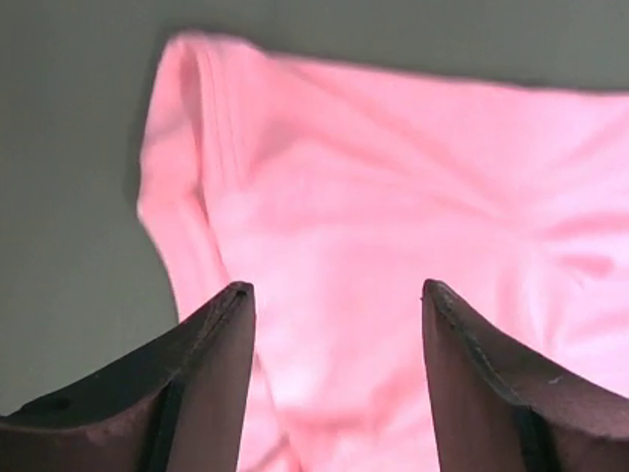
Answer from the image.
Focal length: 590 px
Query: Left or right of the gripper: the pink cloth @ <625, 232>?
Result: right
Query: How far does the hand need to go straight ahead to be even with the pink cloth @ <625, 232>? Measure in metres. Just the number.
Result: 0.130
